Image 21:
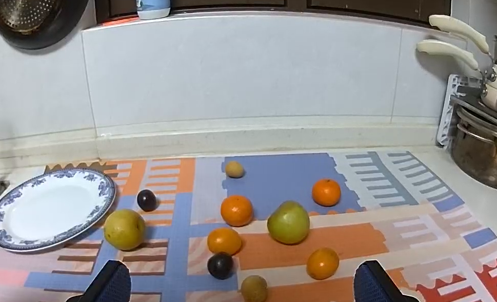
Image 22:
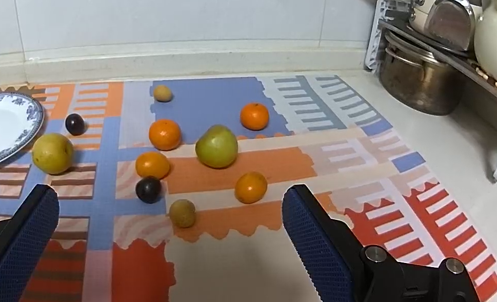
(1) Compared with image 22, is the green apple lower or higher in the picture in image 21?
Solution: lower
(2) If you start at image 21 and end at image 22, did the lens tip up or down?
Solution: down
